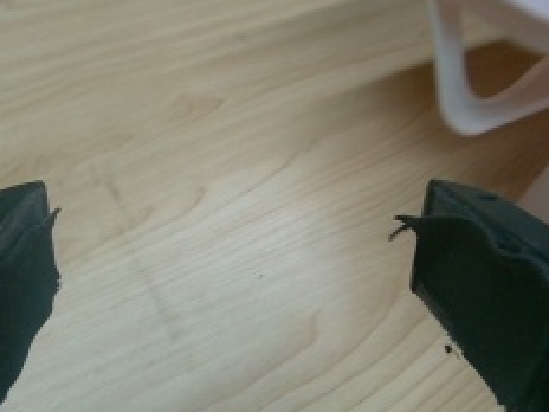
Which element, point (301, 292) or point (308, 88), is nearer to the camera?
point (301, 292)

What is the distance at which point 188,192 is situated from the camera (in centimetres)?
29.8

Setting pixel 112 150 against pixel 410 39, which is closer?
pixel 112 150

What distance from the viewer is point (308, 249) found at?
286 millimetres

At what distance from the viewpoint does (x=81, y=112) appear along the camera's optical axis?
0.32m

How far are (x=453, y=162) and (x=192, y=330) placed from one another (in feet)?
0.65

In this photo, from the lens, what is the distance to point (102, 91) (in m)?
0.34

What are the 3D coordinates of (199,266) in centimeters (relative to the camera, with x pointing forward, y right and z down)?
(27.0, -4.0, 3.2)

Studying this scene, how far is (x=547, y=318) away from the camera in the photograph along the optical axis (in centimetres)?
7.8

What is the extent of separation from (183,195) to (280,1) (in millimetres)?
214

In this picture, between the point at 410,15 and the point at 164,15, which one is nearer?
the point at 164,15

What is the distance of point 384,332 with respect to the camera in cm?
26.3

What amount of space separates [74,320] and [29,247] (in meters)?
0.17

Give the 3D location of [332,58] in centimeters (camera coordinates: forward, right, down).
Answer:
(38.9, 4.0, -10.8)

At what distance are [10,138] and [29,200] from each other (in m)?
0.25

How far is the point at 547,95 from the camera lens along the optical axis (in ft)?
1.05

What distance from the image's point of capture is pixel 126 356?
0.23 meters

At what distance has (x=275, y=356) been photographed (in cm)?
24.7

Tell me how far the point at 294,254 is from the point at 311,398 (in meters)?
0.08

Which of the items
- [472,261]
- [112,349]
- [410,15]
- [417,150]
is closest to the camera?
[472,261]

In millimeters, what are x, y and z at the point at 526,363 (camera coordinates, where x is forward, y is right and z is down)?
(82, 37, 24)

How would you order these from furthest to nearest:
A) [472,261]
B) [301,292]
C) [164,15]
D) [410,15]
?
[410,15] → [164,15] → [301,292] → [472,261]

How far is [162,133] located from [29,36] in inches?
5.54
